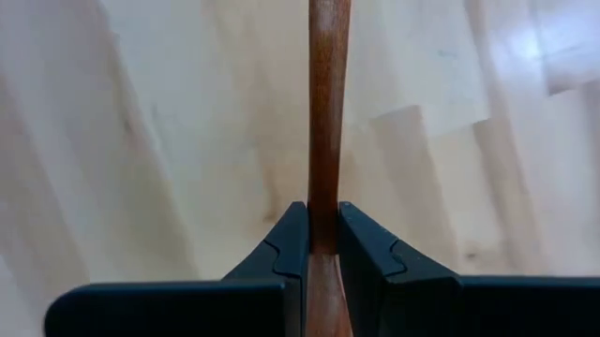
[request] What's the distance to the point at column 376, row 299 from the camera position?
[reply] Maybe 2.7 in.
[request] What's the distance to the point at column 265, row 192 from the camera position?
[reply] Maybe 5.8 in.
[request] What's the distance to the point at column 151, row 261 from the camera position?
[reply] Maybe 5.5 in.
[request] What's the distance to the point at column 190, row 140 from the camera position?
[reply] Maybe 5.5 in.
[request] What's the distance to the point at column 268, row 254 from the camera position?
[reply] Maybe 2.7 in.
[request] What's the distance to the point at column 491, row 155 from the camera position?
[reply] Maybe 6.8 in.
